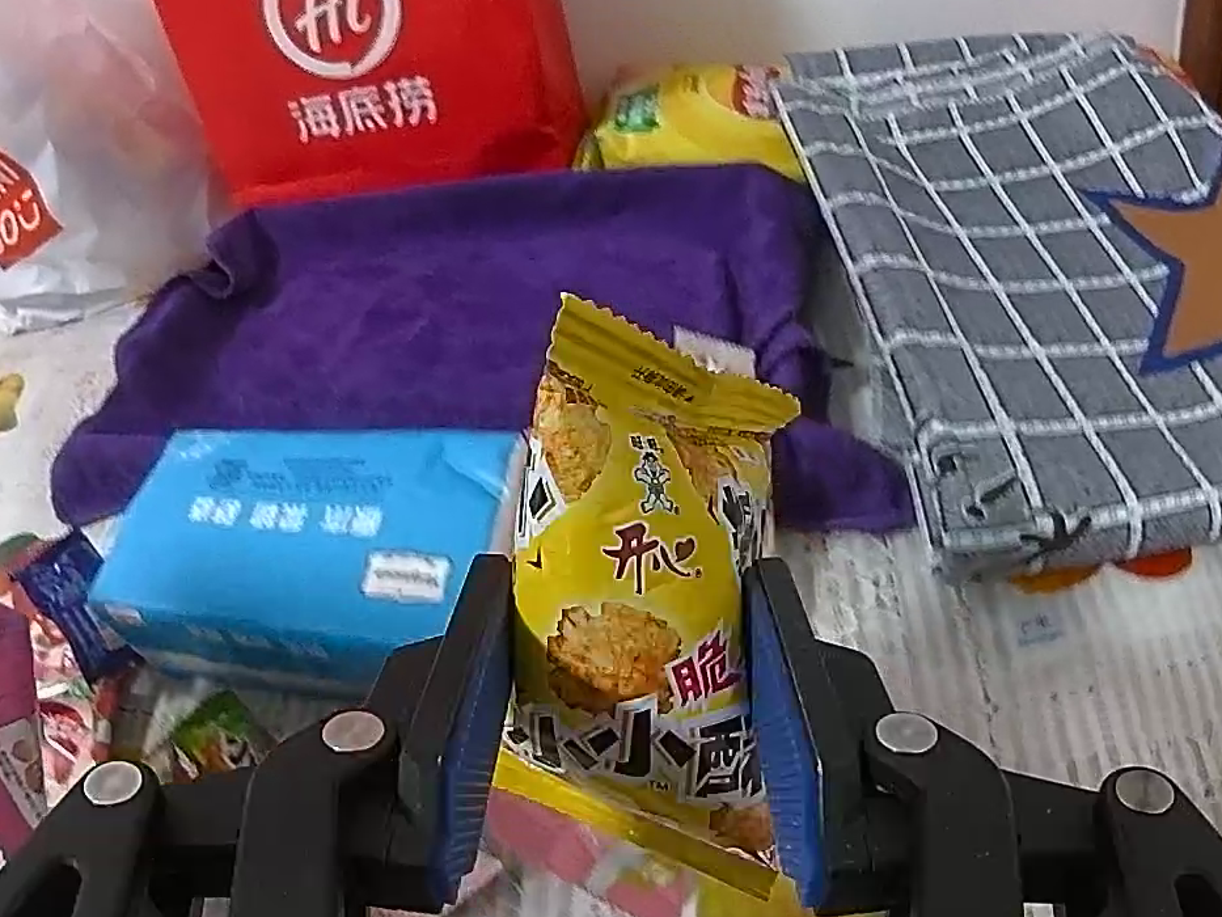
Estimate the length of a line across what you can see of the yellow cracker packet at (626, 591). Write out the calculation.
True size: about 2.9 cm
Edge pixels: (514, 582), (740, 601)
Apparent size = sqrt((740 - 514)^2 + (601 - 582)^2) = 227 px
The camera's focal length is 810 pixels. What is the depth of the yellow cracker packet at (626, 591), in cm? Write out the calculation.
Distance = focal length * true size / apparent size = 810 * 2.9 / 227 = 10.3 cm
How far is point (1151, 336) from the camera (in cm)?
30.6
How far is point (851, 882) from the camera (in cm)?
6.1
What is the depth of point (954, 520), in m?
0.241
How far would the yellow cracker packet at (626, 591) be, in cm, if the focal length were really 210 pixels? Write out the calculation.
Distance = focal length * true size / apparent size = 210 * 2.9 / 227 = 2.7 cm
